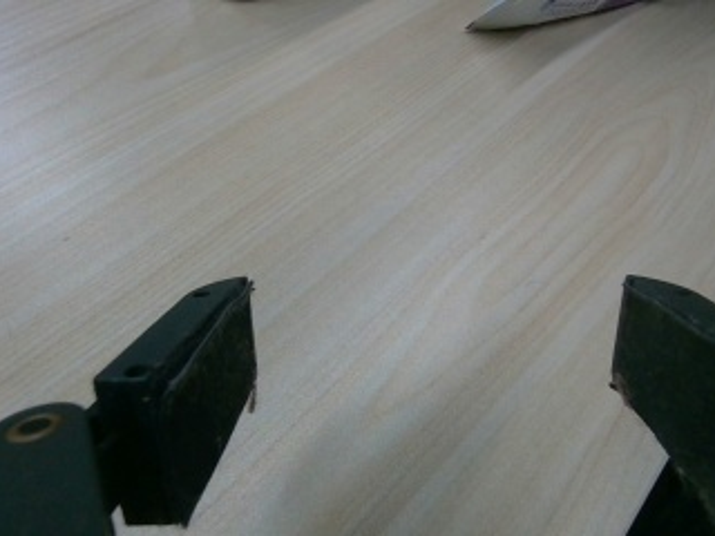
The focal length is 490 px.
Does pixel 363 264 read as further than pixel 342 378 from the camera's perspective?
Yes

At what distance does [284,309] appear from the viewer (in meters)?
0.154

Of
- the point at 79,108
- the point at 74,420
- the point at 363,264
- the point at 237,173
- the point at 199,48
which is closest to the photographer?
the point at 74,420

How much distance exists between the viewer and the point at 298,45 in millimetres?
233

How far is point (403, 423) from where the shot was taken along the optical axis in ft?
0.436

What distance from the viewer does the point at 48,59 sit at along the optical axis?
0.758 feet

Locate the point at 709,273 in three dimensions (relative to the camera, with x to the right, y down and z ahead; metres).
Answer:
(0.120, 0.002, 0.155)

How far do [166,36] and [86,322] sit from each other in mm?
154

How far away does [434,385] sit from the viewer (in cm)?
13.9

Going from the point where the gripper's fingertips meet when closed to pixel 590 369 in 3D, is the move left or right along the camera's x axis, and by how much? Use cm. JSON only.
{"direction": "right", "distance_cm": 5.0}

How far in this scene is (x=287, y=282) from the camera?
0.524 feet

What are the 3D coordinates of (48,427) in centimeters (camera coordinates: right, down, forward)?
(-4.0, 2.1, 6.6)

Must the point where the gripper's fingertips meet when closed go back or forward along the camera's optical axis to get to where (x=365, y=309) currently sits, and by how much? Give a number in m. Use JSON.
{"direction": "forward", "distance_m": 0.041}

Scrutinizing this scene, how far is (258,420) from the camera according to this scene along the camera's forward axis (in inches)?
5.32

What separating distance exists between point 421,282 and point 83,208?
0.123 metres

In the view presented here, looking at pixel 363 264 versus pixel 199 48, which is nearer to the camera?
pixel 363 264

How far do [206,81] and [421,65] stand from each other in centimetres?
9.6

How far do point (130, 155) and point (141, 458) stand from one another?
0.514 ft

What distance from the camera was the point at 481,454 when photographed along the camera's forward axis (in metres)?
0.127

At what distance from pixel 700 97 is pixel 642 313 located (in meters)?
0.182

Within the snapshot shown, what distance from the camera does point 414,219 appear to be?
6.79 inches

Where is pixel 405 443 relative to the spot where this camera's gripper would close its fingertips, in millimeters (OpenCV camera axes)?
(-6, 40, 18)

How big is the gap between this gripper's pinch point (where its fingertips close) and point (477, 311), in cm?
4.3

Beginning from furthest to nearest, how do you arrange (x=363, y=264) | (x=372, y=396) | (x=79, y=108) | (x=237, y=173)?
1. (x=79, y=108)
2. (x=237, y=173)
3. (x=363, y=264)
4. (x=372, y=396)

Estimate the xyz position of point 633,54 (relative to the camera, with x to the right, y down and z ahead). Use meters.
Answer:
(0.134, -0.104, 0.225)

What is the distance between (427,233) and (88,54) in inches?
7.18

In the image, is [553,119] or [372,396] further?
[553,119]
